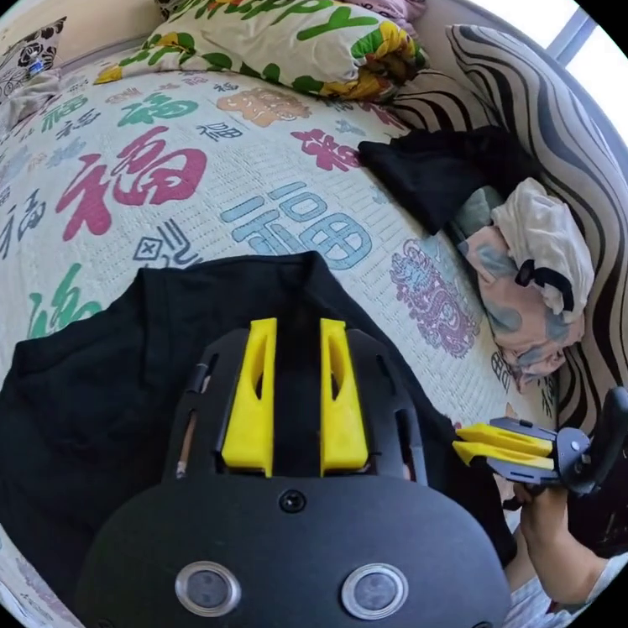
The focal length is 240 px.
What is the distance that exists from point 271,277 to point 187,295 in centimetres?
7.7

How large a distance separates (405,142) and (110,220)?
0.521 m

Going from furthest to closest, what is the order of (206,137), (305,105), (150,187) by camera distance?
(305,105), (206,137), (150,187)

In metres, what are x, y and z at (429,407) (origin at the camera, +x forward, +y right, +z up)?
(0.222, 0.123, -0.098)

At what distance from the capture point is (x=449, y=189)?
0.317 meters

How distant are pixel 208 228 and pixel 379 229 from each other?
0.209 metres

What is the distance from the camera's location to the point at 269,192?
25.9 centimetres

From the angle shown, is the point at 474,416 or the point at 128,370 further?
the point at 474,416

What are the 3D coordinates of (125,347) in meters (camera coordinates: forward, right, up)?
(0.151, -0.152, -0.027)

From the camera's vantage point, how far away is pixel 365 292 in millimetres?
248

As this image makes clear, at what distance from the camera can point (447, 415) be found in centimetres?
22.6

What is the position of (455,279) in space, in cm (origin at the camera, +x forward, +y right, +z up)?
(31.2, 21.0, 5.0)

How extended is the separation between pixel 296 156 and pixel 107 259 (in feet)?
0.941

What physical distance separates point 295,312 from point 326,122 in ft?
1.410

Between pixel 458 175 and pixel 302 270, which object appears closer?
pixel 302 270

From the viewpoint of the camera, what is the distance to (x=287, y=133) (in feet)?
1.069

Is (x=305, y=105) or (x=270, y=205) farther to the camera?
(x=305, y=105)

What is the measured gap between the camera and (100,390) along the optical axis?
13.1 centimetres

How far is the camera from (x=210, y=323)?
7.13 inches

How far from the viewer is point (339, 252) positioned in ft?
0.842

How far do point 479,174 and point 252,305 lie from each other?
0.445 metres

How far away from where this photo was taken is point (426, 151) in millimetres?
365

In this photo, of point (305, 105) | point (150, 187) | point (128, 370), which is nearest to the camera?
point (128, 370)
